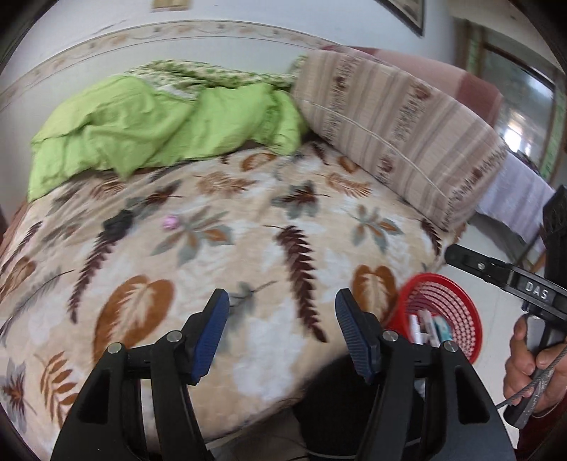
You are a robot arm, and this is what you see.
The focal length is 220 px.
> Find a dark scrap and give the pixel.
(119, 224)
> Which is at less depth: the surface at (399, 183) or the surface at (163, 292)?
The surface at (163, 292) is in front.
